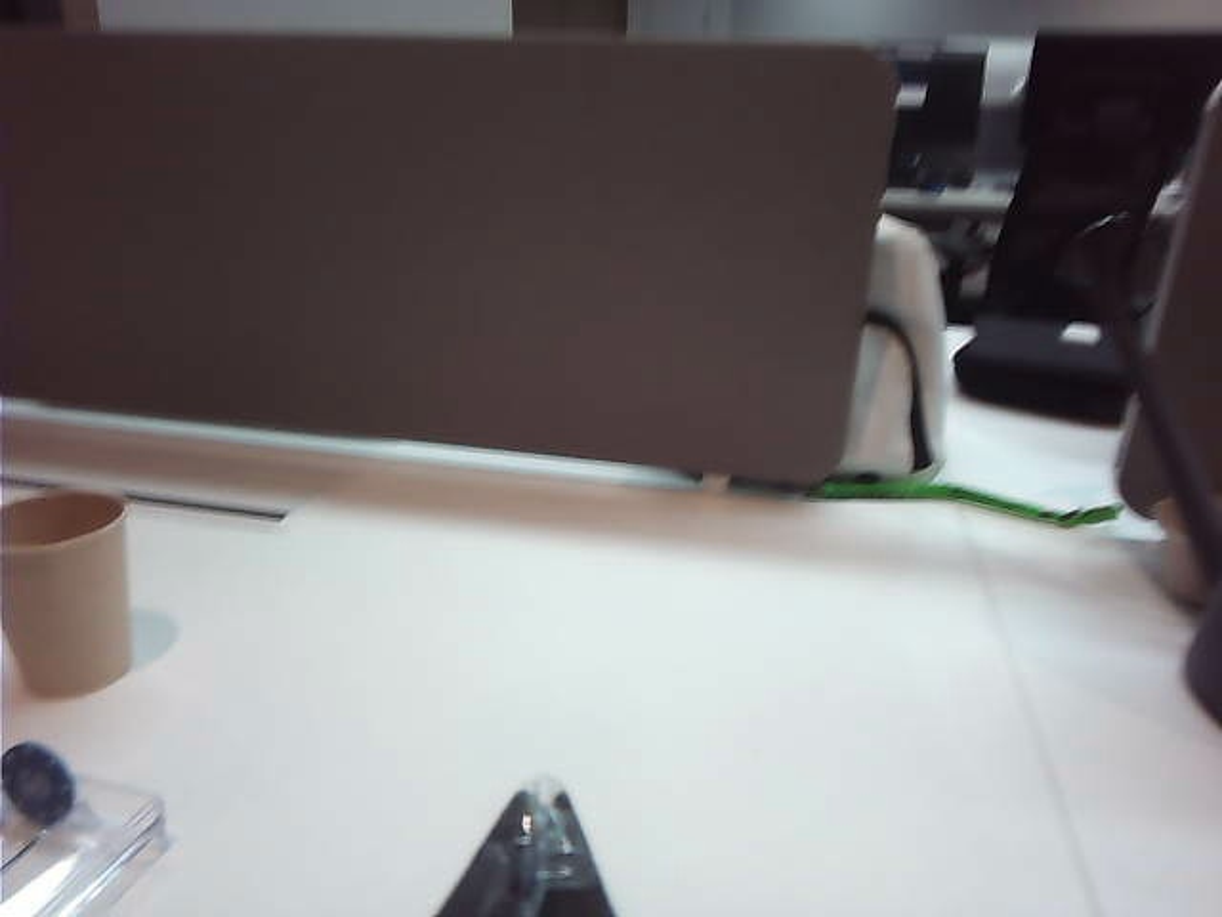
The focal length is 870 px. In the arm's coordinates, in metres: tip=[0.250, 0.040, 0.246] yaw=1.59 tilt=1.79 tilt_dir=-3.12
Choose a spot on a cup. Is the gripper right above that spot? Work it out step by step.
Cup: at (65, 612)
Going straight down, the gripper lands: below the picture
Gap right in the picture ≈ -0.274 m
Gap up in the picture ≈ 0.307 m
Picture right, in the arm's axes = (cos(yaw), sin(yaw)) = (cos(1.59), sin(1.59)) = (-0.019, 1.000)
Picture up, in the arm's axes = (-sin(yaw), cos(yaw)) = (-1.000, -0.019)
Move = gap right × picture right + gap up × picture up = -0.274 × (-0.019, 1.000) + 0.307 × (-1.000, -0.019) = (-0.302, -0.280) m
New position = tip + move = (0.250, 0.040) + (-0.302, -0.280) = (-0.052, -0.240) m
Length of the move = √((-0.302)² + (-0.280)²) = 0.412 m
Lined up (within 0.02 m)? 0.412 ≥ 0.02, so no
